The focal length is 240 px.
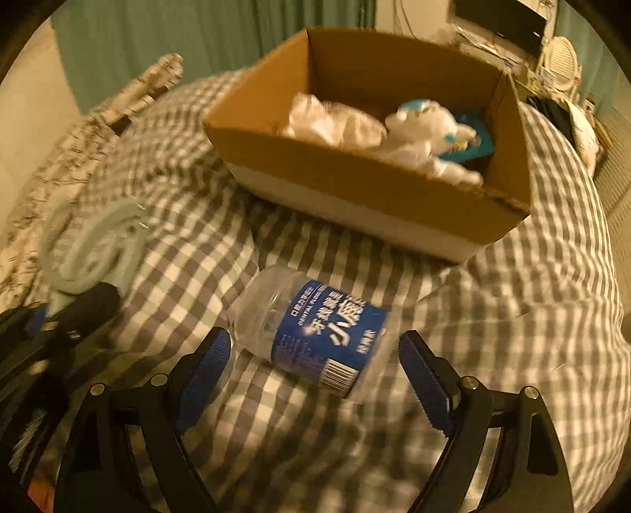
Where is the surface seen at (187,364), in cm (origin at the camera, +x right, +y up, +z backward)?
(-4.9, -3.8, -7.8)

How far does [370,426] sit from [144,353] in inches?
5.65

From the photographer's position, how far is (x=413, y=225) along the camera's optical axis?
145mm

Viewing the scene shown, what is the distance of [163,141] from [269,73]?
148 mm

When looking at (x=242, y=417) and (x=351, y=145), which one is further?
(x=351, y=145)

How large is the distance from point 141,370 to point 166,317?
0.131 ft

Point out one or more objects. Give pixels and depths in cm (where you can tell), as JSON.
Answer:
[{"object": "open cardboard box", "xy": [394, 186], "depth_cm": 11.8}, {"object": "clear water bottle", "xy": [312, 332]}, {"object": "white-and-blue plush toy", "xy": [430, 122], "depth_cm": 14.2}]

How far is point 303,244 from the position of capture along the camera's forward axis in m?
0.202

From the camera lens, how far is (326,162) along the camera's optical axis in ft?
0.407

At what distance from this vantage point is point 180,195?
0.188 metres

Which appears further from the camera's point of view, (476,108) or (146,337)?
(476,108)

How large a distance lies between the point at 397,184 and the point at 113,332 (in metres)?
0.185

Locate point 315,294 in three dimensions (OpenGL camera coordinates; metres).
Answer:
(0.000, -0.016, -0.133)

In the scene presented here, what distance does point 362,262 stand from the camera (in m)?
0.188

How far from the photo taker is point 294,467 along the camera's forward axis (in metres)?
0.106

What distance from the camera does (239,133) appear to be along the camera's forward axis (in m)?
0.128

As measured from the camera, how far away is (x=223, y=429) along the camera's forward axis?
11.0 cm

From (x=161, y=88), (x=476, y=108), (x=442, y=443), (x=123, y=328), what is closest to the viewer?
(x=442, y=443)
